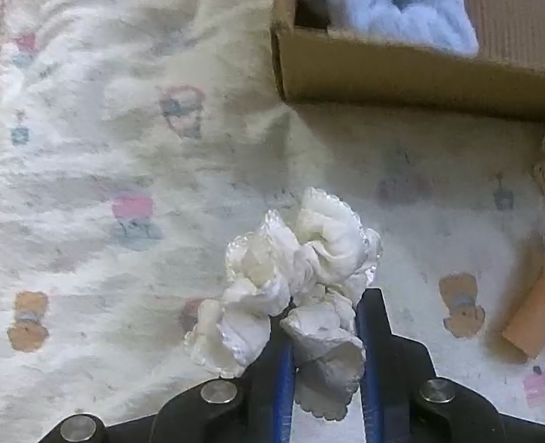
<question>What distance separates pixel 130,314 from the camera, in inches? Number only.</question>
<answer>7.4</answer>
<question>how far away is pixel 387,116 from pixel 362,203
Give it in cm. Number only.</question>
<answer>4.3</answer>
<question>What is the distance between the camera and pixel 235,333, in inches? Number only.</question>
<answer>3.5</answer>
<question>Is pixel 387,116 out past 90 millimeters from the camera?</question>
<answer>yes</answer>
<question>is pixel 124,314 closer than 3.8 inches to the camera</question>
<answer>no</answer>
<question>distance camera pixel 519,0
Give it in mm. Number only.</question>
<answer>213</answer>
